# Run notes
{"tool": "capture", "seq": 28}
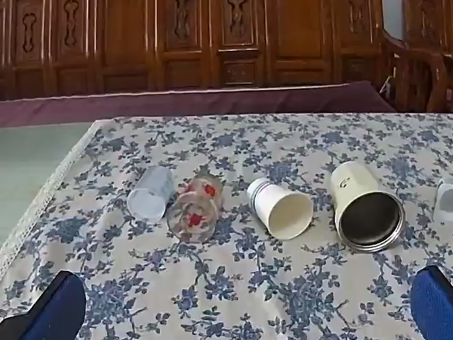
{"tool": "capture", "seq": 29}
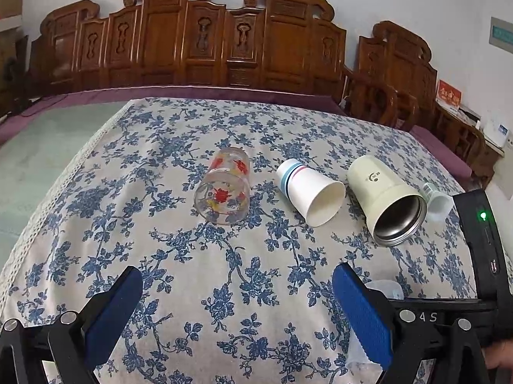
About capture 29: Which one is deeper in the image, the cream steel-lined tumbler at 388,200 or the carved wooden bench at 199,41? carved wooden bench
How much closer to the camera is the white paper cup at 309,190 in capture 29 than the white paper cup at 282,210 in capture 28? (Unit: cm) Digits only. 25.0
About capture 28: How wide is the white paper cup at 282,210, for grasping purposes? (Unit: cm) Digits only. 6.5
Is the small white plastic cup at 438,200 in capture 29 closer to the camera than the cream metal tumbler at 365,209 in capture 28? yes
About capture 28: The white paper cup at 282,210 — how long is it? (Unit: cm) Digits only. 9.0
